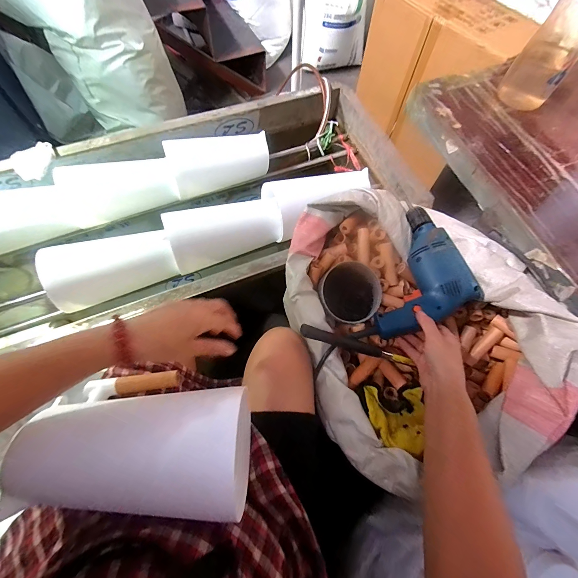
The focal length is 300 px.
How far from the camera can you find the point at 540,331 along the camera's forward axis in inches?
16.53

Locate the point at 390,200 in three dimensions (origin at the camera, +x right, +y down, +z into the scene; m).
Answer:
(0.191, -0.167, 0.558)

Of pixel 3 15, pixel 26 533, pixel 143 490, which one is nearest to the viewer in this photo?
pixel 143 490

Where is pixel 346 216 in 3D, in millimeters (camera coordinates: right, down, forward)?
(111, -139, 568)

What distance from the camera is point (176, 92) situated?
118.3cm

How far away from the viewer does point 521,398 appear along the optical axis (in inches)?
16.60

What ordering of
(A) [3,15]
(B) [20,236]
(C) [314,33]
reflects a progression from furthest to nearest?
(C) [314,33] → (A) [3,15] → (B) [20,236]

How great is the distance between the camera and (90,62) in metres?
0.919

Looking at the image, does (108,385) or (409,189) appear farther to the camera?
(409,189)

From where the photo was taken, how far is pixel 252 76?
151.6 cm

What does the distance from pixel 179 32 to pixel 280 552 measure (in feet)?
7.593

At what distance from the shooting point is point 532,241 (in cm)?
49.2

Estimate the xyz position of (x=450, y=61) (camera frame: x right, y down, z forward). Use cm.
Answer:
(41.2, -58.0, 75.5)

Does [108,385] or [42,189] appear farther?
[42,189]

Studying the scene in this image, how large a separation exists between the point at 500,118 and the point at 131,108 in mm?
1108

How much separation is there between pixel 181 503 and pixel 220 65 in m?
1.694

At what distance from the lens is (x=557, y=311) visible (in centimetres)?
41.9

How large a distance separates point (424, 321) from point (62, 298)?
0.638 metres

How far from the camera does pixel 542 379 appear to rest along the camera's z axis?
0.404m

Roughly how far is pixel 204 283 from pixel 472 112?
625mm

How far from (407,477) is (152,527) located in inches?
12.07

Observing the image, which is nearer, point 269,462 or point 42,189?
point 269,462

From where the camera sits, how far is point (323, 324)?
0.483m
